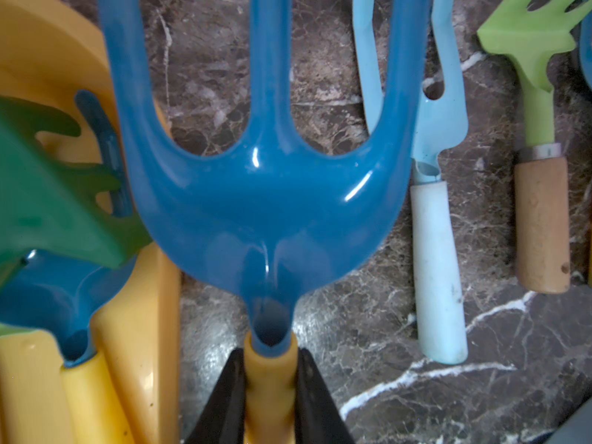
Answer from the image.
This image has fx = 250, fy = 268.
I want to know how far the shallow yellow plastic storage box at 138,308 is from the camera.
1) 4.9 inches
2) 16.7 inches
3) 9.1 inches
1
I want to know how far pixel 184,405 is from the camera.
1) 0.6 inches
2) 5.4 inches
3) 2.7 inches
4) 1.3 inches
2
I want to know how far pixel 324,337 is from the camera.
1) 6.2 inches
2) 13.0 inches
1
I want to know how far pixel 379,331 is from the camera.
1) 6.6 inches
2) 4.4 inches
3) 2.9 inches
1
